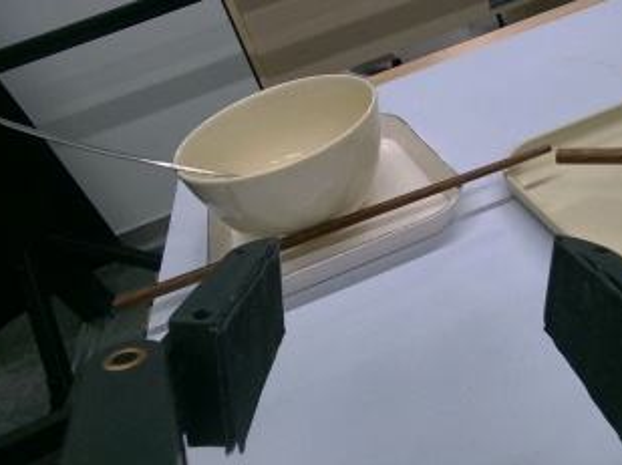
What's the bowl at [290, 137]'s width?
10.2 cm.

As seen in the photo, which lies farther from the camera: the tray chopstick at [139, 296] or the bowl at [290, 137]?
The bowl.

